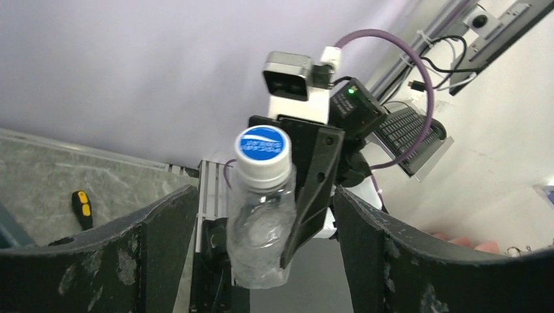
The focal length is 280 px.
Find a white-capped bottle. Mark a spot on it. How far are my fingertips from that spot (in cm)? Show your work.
Where the fingertips would meet: at (264, 191), depth ≈ 14.9 cm
White-capped bottle: at (262, 208), depth ≈ 16.7 cm
Forward = object depth − fingertip depth = 16.7 − 14.9 = 1.8 cm
Right of the fingertips ≈ -0.2 cm
Down from the fingertips ≈ 1.2 cm
Distance = √(forward² + right² + down²) = √(1.8² + (-0.2)² + 1.2²) = 2.2 cm
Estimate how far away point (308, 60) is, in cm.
24.2
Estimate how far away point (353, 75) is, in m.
0.686
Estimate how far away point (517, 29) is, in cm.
42.6
